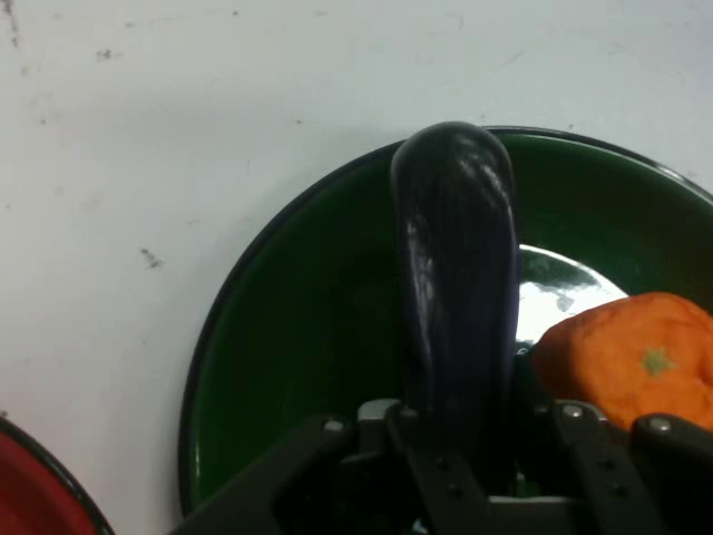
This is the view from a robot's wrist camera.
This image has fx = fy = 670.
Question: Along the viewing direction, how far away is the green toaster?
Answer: not in view

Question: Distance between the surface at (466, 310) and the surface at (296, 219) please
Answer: 0.098 meters

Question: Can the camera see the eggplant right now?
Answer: yes

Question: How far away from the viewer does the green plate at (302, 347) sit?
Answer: 0.242 meters

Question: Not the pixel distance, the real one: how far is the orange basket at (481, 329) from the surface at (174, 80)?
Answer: no orange basket visible

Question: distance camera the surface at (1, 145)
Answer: 0.286 meters

